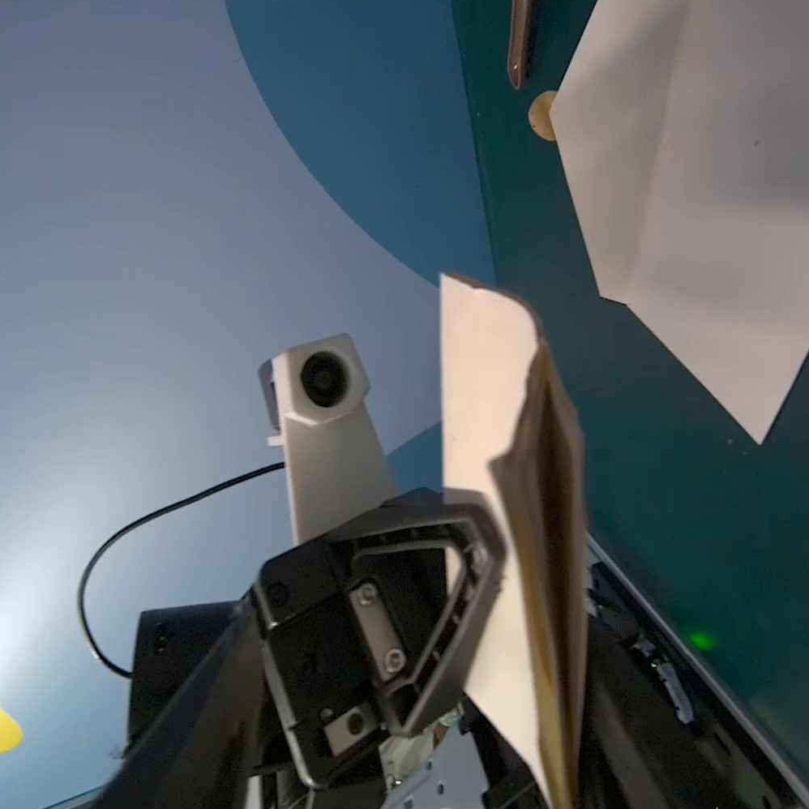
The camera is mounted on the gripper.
Tell me whether the paper located at (782, 18) is left or right of the end effector.
Answer:
right
How deep is the paper located at (782, 18) relative to the fingertips, in the gripper's pointing direction, in millimetres?
Answer:
165mm
For the gripper to line up with the paper located at (782, 18), what vertical move in the gripper's own frame is needed, in millimetres?
Answer:
99mm up
